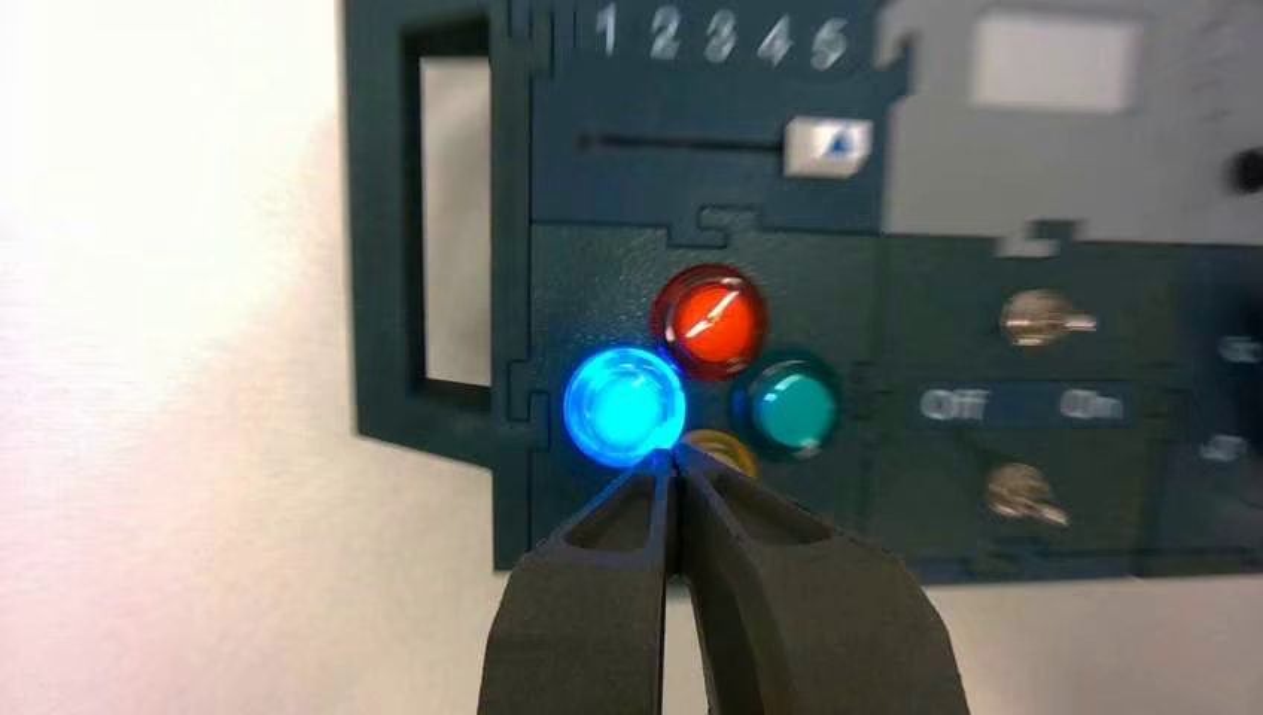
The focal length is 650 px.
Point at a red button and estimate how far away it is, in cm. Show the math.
Location: (708, 309)
Endpoints: (679, 276), (745, 364)
Apparent span = sqrt((745 - 679)**2 + (364 - 276)**2) = 110 px
Physical span ~ 3.0 cm
Depth = focal length * physical span / apparent span = 650 * 3.0 / 110 = 17.7 cm
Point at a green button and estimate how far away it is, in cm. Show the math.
Location: (796, 405)
Endpoints: (754, 408), (836, 408)
Apparent span = 836 - 754 = 82 px
Physical span ~ 2.3 cm
Depth = focal length * physical span / apparent span = 650 * 2.3 / 82 = 18.2 cm
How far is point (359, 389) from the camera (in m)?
0.172
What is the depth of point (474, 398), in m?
0.183
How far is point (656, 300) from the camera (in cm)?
17.6
